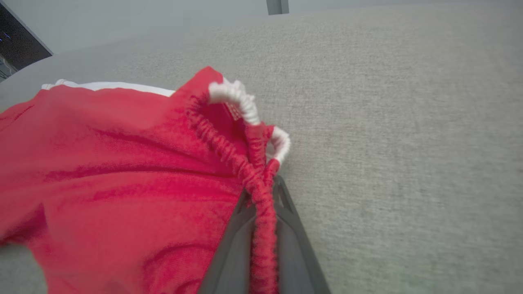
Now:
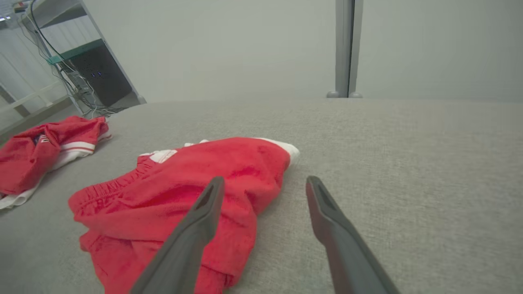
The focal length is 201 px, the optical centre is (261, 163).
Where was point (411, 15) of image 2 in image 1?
out of view
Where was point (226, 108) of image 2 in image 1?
[123, 44]
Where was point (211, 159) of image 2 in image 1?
moved
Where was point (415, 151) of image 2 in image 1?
[302, 55]
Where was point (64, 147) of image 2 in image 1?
out of view
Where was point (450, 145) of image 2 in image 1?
[339, 44]
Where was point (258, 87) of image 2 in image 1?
[186, 25]
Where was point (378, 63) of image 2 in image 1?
out of view
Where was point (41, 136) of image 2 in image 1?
out of view
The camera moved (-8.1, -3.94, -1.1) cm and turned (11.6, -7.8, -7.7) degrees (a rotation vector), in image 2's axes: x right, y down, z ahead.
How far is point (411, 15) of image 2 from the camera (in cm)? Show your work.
In image 1: out of view, so can't triangulate
Depth ≈ 41.1 cm
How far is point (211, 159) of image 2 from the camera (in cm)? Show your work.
In image 1: it moved, so can't triangulate
Depth ≈ 16.6 cm
